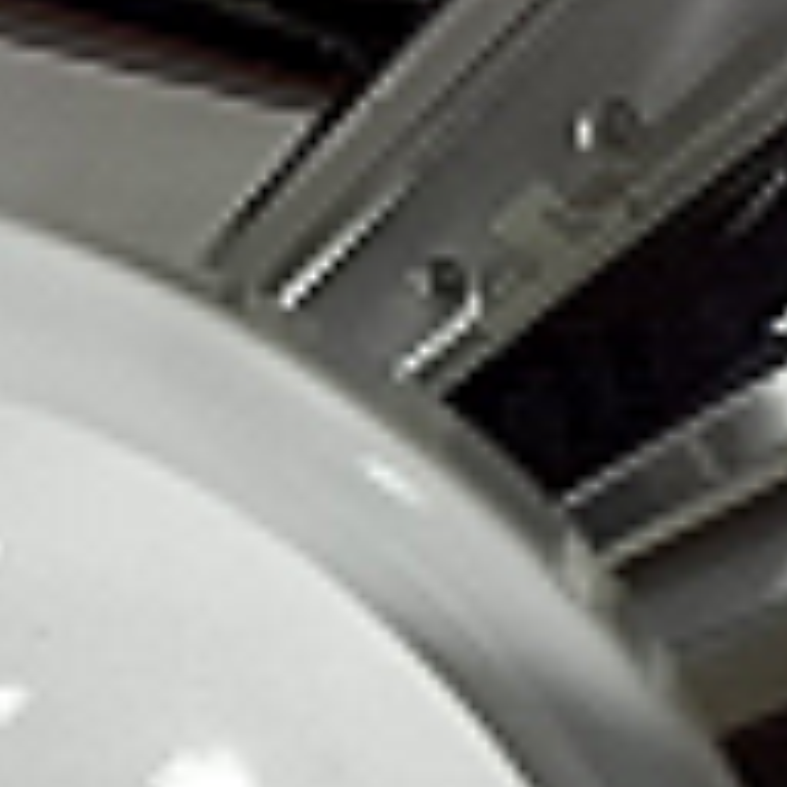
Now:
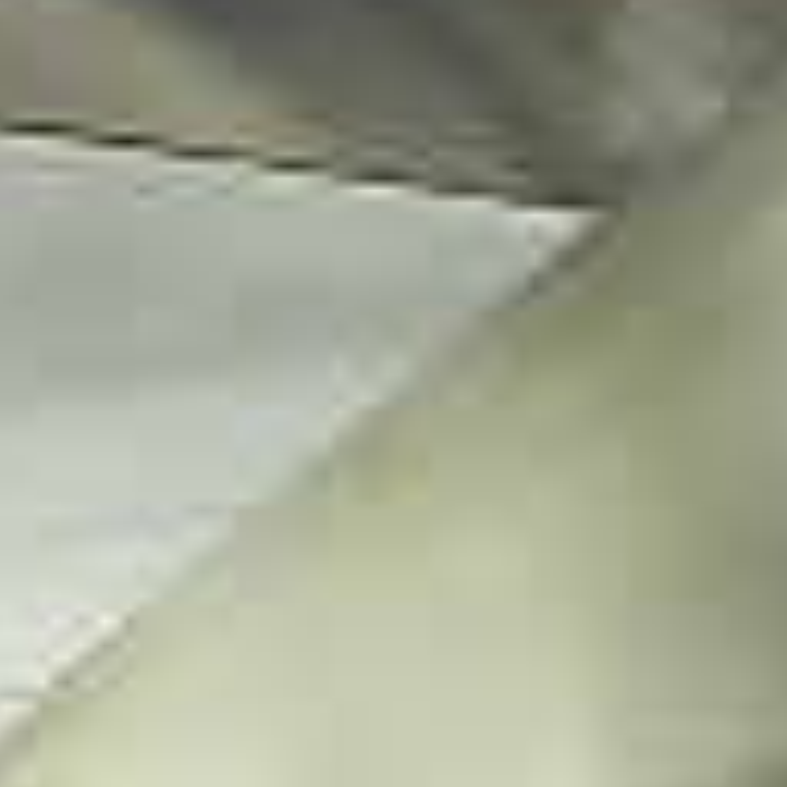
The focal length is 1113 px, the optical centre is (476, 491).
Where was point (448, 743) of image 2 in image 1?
hidden
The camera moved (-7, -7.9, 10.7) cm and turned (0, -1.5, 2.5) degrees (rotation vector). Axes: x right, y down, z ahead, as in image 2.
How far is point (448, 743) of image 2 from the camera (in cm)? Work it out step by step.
In image 1: hidden, so can't triangulate
Estimated depth ≈ 109.6 cm
